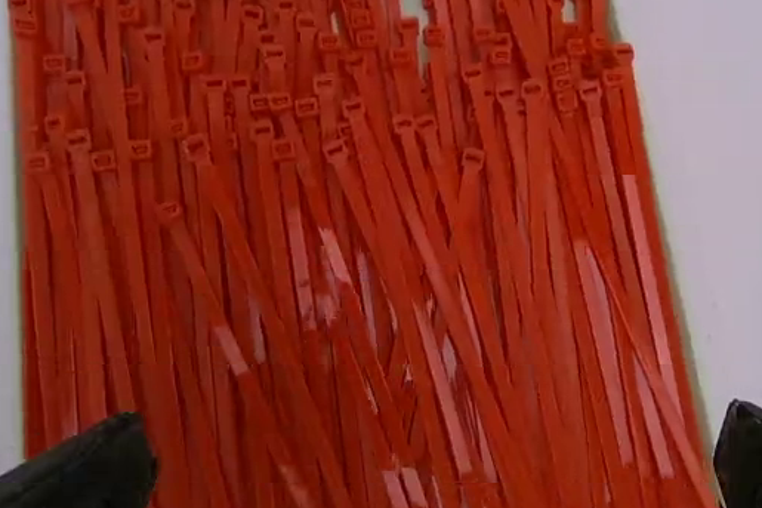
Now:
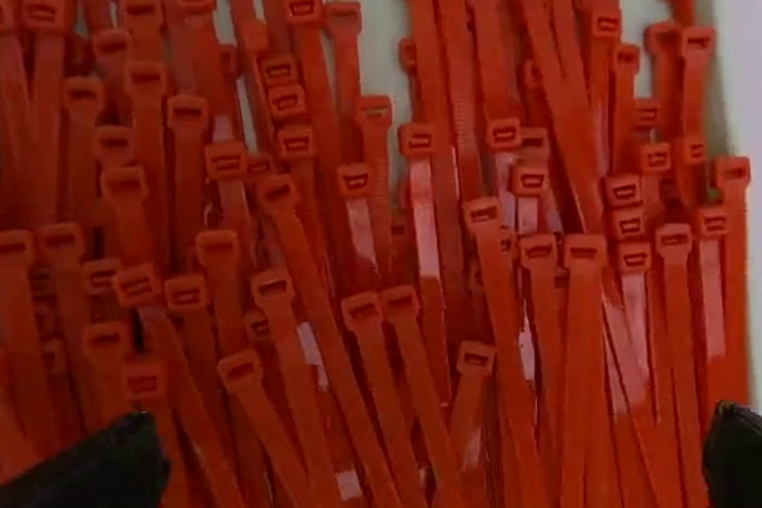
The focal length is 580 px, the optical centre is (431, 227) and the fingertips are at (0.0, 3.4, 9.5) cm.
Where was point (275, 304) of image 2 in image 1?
[355, 115]
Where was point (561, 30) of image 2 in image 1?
out of view
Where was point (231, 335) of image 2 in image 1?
[330, 131]
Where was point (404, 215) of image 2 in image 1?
[427, 82]
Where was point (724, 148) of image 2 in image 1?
[619, 43]
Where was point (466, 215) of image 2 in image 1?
[463, 76]
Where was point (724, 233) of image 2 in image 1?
[620, 83]
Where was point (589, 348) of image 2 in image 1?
[542, 150]
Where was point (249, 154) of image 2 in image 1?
[340, 44]
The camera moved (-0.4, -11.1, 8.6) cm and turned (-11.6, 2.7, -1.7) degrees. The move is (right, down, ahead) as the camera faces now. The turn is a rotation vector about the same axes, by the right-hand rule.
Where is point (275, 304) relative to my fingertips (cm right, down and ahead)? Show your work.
Match in image 1: (355, 115)
Lens distortion: small
Corrected for the turn = (355, 115) rotated by (11.6, -2.7, 1.7) degrees = (327, -18)
Parallax in y = -18 − 304 = -322 px
Pixels from centre = -18 − 227 = -245 px
Depth = (focal length × move down − pixels from centre × move ahead) ÷ parallax = (580 × (-11.1) − (-245) × 8.6) ÷ (-322) = (-6438 − (-2107)) ÷ (-322) = -4331 ÷ (-322) = 13.5 cm
Right of the camera = (x − centre x) × depth ÷ focal length = (275 − 431) × 13.5 ÷ 580 = -3.6 cm
Down from the camera = (y − centre y) × depth ÷ focal length = (304 − 227) × 13.5 ÷ 580 = 1.8 cm
Offset = (right, down, depth) − fingertips = (-3.6, 1.8, 13.5) − (0.0, 3.4, 9.5) = (-3.6, -1.6, 4.0) cm
If I closed now, would that point be between the fingertips? no
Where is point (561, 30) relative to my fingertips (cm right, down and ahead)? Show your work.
Match in image 1: out of view, so can't triangulate
Depth by eye ≈ 15.2 cm
Right of the camera = (x − centre x) × depth ÷ focal length = (561 − 431) × 15.2 ÷ 580 = 3.4 cm
Down from the camera = (y − centre y) × depth ÷ focal length = (30 − 227) × 15.2 ÷ 580 = -5.2 cm
Offset = (right, down, depth) − fingertips = (3.4, -5.2, 15.2) − (0.0, 3.4, 9.5) = (3.4, -8.6, 5.7) cm
If I closed now, would that point be between the fingertips? no
